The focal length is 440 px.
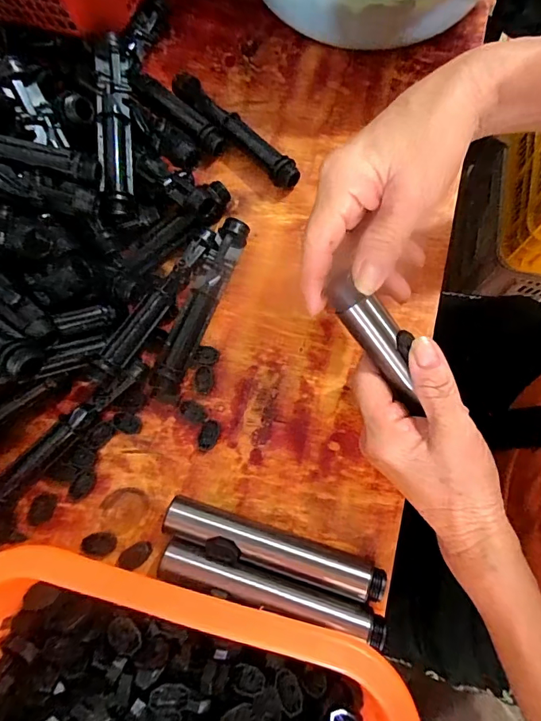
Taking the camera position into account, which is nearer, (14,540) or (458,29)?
(14,540)

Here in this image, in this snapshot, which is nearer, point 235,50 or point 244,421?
point 244,421

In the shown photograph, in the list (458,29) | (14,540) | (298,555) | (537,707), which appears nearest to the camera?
(537,707)

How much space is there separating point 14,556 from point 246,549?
0.425 ft

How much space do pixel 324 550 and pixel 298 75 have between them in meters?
0.406

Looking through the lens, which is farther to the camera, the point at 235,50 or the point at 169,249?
the point at 235,50

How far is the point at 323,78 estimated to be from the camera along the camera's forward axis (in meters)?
0.392

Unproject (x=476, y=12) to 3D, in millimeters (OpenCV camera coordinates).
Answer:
(198, -333, 383)

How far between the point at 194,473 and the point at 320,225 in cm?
20.2

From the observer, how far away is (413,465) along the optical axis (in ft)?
0.811

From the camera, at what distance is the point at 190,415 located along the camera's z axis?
1.117 feet

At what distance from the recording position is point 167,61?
411 mm

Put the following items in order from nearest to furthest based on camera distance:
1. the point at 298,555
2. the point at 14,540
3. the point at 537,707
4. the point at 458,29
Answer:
the point at 537,707
the point at 298,555
the point at 14,540
the point at 458,29

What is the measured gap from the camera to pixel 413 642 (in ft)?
1.344

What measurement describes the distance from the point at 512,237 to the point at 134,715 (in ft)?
2.464

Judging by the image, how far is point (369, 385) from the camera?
264 mm

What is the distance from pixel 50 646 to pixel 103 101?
37.4 centimetres

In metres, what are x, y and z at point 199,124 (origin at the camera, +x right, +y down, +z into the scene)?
(-0.059, -0.202, 0.370)

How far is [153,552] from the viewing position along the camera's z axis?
32.1 centimetres

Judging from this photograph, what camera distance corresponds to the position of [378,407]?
258 millimetres

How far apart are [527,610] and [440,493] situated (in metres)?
0.070

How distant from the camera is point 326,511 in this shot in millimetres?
317

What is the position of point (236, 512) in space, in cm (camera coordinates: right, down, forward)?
(-2.2, 10.8, 32.2)
